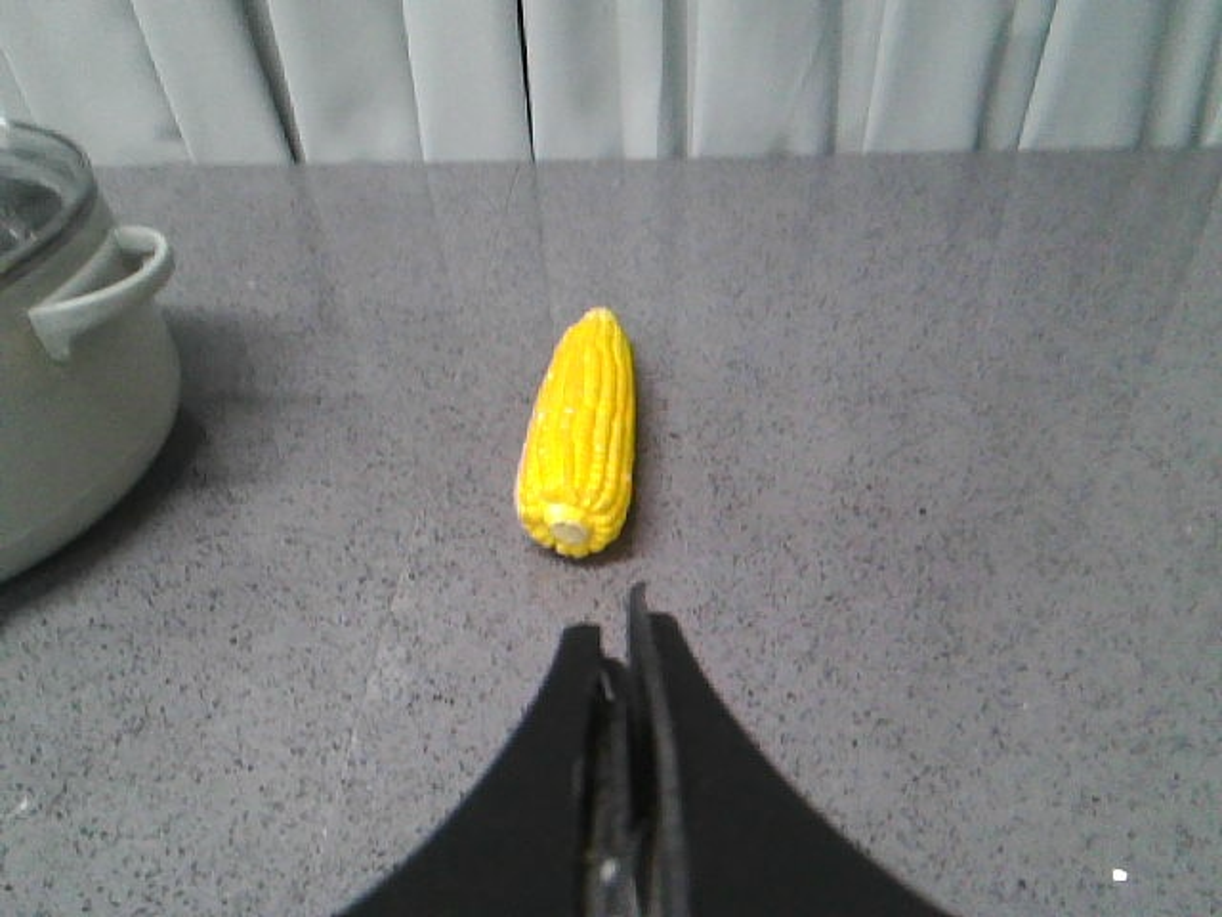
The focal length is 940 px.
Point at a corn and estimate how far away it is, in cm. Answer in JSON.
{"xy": [575, 469], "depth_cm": 40.5}
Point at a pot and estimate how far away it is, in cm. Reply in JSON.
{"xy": [86, 348], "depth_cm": 39.8}
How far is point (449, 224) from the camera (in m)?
0.69
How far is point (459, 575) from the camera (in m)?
0.42
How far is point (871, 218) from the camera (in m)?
0.67
